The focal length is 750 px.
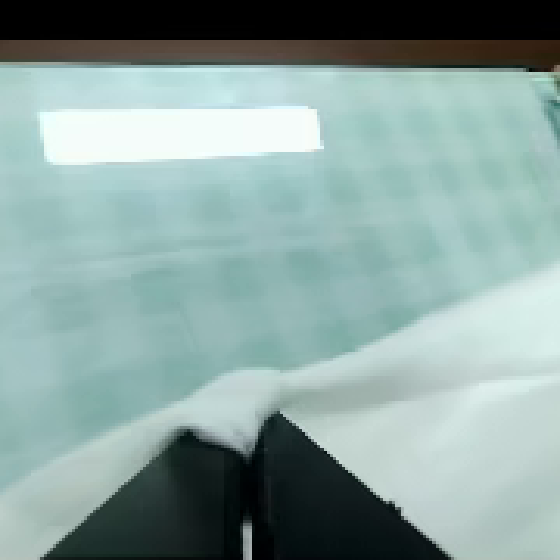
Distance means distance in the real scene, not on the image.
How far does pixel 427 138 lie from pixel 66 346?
1.657 feet

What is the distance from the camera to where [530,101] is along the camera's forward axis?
3.302 ft

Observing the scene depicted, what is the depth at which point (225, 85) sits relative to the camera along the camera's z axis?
29.95 inches

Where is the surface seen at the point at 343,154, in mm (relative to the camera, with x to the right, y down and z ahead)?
(67, -132, 793)

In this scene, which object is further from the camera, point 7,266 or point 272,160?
point 272,160

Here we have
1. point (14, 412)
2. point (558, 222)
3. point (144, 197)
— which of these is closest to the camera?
point (14, 412)

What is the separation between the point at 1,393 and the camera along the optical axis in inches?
20.04

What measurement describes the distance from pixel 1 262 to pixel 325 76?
1.433ft

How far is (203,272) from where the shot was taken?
64.0cm

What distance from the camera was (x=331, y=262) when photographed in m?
0.71

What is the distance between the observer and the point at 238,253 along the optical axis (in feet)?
2.19

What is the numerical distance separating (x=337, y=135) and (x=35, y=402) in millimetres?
439

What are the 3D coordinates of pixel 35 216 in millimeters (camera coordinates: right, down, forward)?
(-194, -51, 592)

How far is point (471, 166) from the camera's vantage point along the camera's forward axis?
0.88 metres

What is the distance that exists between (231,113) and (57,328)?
0.30 meters

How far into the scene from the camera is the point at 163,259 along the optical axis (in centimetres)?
62.7

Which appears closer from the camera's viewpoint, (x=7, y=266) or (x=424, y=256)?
(x=7, y=266)

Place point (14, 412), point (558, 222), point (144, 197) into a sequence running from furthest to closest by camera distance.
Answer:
point (558, 222) > point (144, 197) > point (14, 412)

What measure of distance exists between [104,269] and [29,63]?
21.0cm

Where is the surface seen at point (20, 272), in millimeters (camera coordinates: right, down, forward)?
(-197, -6, 562)

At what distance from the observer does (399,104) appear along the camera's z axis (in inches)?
34.48

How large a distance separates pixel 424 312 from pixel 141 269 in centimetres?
28.8

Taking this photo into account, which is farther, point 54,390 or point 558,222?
point 558,222
